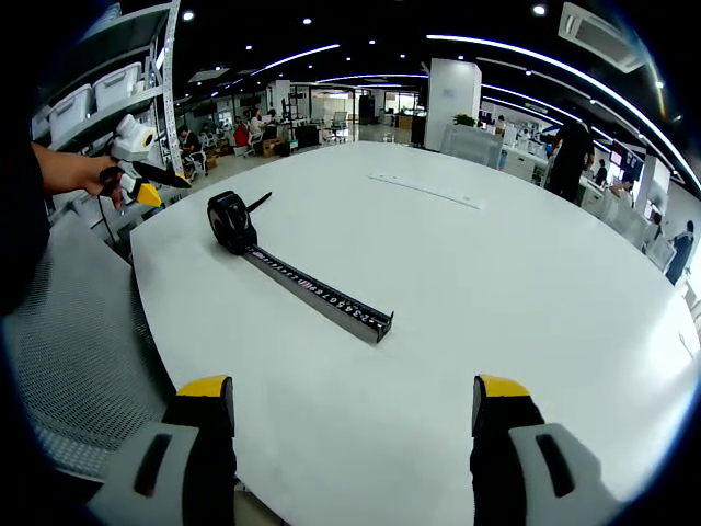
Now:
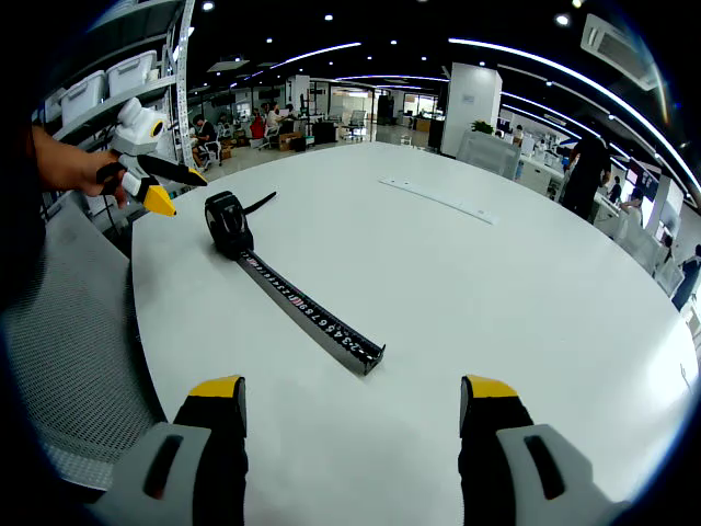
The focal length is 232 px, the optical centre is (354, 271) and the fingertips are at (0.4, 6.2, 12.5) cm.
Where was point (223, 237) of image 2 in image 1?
[229, 233]
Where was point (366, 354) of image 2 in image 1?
[376, 322]
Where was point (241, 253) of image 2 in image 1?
[246, 248]
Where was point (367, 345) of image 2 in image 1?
[376, 315]
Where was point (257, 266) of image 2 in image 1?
[264, 258]
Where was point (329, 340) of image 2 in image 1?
[341, 314]
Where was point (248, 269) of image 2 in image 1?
[254, 261]
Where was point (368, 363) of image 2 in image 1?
[379, 331]
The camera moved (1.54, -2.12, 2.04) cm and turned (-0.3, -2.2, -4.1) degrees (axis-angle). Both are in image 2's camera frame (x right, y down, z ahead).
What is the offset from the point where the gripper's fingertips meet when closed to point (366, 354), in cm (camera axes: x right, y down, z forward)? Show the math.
In image 1: (376, 322)
Lens distortion: small
With the camera's turn undone = (376, 322) rotated by (0.3, 2.2, 4.1) degrees = (381, 323)
Shift in y = 323 - 354 = -31 px
Pixels from centre = 323 - 271 = 52 px
Depth = (focal length * move down - pixels from centre * move ahead) / shift = (232 * (-2.12) - 52 * 2.04) / (-31) = (-491.84 - 106.08) / (-31) = -597.92 / (-31) = 19.3 cm
Right of the camera ~ 1.0 cm
Down from the camera ~ 7.2 cm
From the fingertips = (right, down, depth) - fingertips = (1.0, 7.2, 19.3) - (0.4, 6.2, 12.5) = (0.6, 1.0, 6.8) cm
If I closed now, would that point be between the fingertips? no
